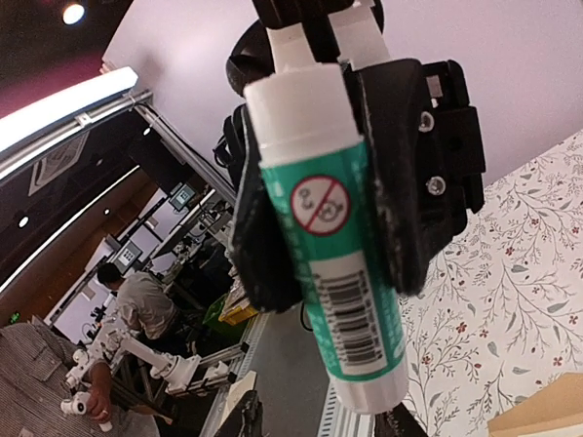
the envelope located at (568, 426) left/right of gripper: Right
gripper lateral delta to the white cap located at (299, 107): Left by 0.4 centimetres
approach-axis distance from fingertips to the envelope located at (568, 426): 6.9 centimetres
fingers-to-envelope located at (568, 426) vertical offset, tool frame: Down by 21.3 centimetres
the white cap located at (299, 107) observed depth: 5.1 centimetres
